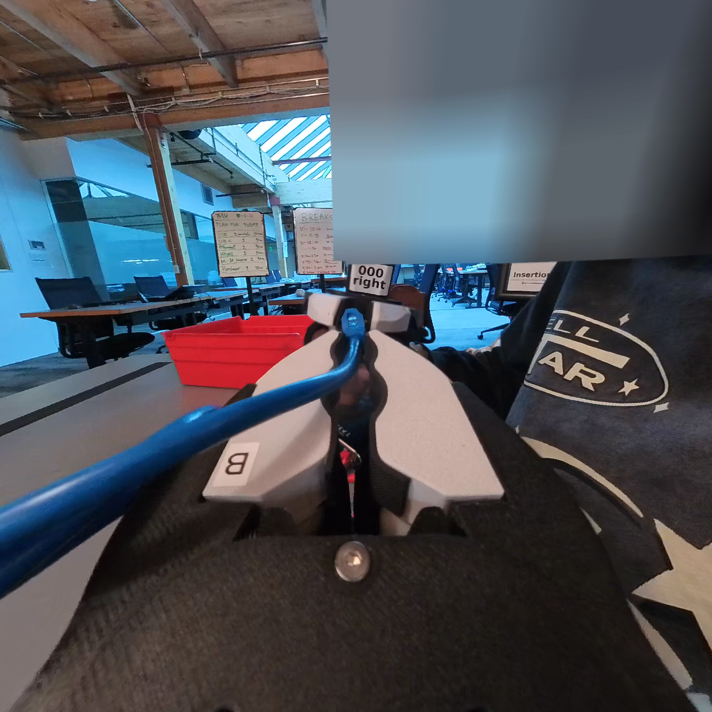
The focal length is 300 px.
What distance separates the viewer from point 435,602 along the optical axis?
0.045 metres

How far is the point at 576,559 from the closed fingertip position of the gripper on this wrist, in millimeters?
109

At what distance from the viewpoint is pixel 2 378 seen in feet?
10.709

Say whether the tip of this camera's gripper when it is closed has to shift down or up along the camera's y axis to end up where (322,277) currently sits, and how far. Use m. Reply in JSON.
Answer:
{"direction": "up", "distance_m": 0.418}

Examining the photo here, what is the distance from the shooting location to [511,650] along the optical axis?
4.0cm

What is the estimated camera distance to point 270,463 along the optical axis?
0.070m

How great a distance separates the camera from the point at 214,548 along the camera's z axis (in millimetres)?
54

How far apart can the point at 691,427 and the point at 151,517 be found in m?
0.203

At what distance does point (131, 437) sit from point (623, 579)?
0.477 m

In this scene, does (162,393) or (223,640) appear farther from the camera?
(162,393)

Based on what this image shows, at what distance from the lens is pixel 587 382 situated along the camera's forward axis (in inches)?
7.85

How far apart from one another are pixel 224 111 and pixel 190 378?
4701 mm

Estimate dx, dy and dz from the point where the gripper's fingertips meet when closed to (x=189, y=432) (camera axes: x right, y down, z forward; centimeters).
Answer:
(-3.2, 2.5, -8.4)

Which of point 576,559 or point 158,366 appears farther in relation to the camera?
point 158,366

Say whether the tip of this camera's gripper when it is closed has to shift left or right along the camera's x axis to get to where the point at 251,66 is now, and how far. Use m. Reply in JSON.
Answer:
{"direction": "left", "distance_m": 1.256}

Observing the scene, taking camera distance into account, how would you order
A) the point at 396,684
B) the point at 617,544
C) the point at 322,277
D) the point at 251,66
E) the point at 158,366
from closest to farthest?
the point at 396,684 < the point at 617,544 < the point at 158,366 < the point at 322,277 < the point at 251,66

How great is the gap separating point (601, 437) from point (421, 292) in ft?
6.026

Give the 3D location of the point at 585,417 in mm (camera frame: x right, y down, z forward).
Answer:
(142, 38, 184)

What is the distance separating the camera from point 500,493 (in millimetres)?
64

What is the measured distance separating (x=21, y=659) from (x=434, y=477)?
0.247m

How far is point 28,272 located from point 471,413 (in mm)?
6152

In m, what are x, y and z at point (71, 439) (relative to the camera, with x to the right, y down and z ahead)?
(-0.366, 0.108, 0.385)

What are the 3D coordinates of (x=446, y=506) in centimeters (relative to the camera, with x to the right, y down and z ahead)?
(1.9, 3.1, 6.2)

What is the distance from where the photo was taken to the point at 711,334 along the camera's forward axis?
144mm

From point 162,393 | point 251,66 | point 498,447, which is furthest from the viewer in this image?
point 251,66

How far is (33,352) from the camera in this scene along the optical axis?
4.091 m

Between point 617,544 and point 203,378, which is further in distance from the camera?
point 203,378
